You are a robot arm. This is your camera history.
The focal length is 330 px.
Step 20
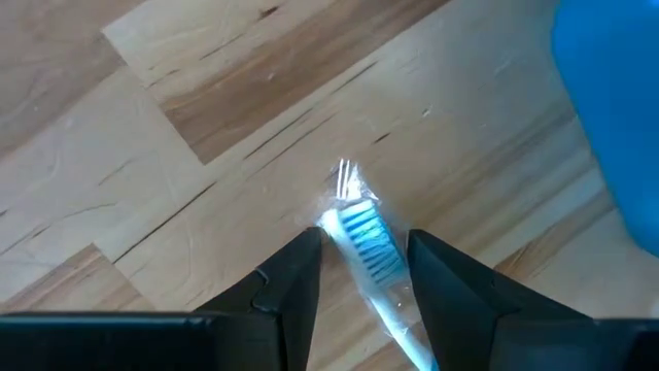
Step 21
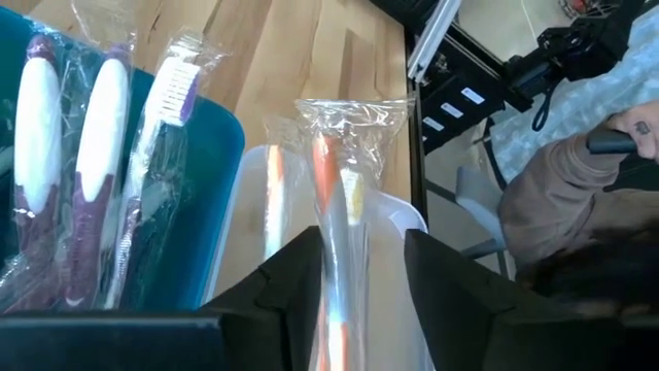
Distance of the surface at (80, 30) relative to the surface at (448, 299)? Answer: 177mm
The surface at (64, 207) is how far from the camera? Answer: 132mm
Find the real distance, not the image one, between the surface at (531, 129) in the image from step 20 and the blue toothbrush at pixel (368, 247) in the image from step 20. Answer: 69mm
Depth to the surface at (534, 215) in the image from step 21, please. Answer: 541mm
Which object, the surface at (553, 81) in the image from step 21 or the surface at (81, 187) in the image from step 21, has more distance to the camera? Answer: the surface at (553, 81) in the image from step 21
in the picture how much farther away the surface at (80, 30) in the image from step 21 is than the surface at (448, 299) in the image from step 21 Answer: 70mm
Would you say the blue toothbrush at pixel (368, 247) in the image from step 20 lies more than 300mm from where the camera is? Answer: no
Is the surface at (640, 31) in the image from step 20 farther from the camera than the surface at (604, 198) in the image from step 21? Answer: no
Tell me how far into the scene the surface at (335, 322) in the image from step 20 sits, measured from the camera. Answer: 117mm
